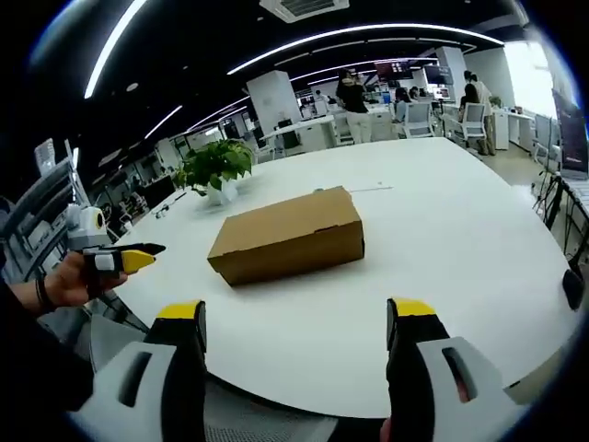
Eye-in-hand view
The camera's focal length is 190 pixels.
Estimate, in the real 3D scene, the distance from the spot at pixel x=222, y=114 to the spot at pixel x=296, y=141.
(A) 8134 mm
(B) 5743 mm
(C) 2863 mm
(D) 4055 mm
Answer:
(C) 2863 mm
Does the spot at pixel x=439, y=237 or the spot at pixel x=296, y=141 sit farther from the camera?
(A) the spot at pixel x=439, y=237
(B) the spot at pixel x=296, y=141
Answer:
(B) the spot at pixel x=296, y=141
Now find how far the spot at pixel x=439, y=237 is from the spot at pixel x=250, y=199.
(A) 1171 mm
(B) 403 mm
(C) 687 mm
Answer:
(C) 687 mm
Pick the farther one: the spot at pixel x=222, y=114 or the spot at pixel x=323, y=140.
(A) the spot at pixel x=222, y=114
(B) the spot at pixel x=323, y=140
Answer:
(A) the spot at pixel x=222, y=114
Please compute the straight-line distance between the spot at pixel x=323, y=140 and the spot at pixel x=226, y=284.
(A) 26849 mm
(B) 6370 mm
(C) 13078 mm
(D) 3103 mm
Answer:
(D) 3103 mm
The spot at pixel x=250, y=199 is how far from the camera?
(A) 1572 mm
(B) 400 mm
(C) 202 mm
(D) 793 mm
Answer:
(D) 793 mm
